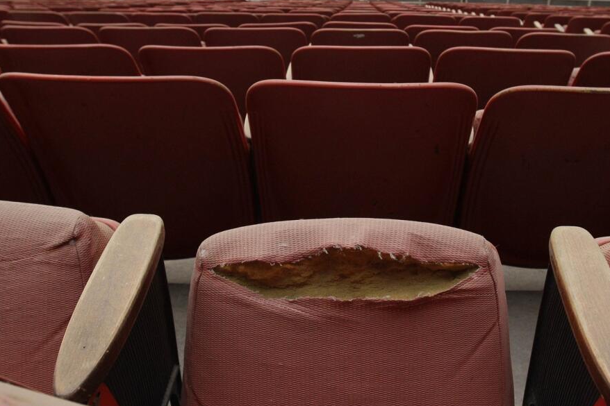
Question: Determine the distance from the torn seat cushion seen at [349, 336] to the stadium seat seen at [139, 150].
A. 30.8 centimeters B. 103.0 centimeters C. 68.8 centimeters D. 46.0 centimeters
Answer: C.

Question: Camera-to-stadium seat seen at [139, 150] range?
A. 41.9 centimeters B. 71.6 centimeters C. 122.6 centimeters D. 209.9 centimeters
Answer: C.

